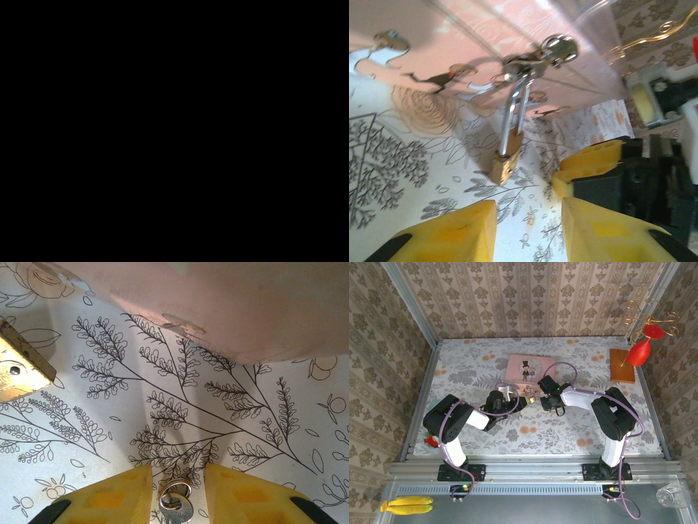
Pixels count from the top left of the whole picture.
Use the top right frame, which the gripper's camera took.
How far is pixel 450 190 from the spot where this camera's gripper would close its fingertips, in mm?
49

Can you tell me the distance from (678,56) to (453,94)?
67.7cm

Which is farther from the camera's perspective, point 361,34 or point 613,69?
point 613,69

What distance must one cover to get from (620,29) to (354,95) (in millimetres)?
753

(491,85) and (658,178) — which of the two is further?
(658,178)

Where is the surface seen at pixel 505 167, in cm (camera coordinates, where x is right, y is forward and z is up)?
(-1.2, 12.6, -2.1)

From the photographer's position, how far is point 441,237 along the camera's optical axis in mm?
69

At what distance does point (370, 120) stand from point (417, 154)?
2.6 cm

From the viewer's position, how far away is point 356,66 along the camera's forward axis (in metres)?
0.09

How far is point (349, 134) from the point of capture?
87mm

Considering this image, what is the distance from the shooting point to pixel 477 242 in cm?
6.3

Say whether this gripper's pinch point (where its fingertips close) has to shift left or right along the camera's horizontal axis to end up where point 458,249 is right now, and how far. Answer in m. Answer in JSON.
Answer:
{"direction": "left", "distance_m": 0.020}

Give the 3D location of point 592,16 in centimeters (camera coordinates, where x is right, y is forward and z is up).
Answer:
(3.7, 11.6, 6.3)

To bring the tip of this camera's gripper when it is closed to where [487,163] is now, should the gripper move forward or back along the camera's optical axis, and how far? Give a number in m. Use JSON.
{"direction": "forward", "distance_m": 0.049}

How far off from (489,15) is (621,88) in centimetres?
11.5

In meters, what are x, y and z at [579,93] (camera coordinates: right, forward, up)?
(0.039, 0.152, 0.027)

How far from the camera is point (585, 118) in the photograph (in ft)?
1.05

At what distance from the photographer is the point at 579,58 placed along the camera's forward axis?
0.10 metres

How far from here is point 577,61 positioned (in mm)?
104

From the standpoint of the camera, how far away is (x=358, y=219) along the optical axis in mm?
82

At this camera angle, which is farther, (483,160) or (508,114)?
(483,160)

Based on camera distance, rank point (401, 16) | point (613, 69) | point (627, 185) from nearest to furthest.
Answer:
point (401, 16)
point (613, 69)
point (627, 185)

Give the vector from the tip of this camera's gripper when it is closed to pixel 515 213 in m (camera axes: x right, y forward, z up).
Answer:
(-0.009, 0.057, -0.024)

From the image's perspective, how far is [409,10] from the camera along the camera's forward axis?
0.06 m

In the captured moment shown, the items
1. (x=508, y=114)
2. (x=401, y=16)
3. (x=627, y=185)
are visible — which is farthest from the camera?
(x=627, y=185)

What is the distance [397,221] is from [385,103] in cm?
5.5

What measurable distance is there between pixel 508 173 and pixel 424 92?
0.227 ft
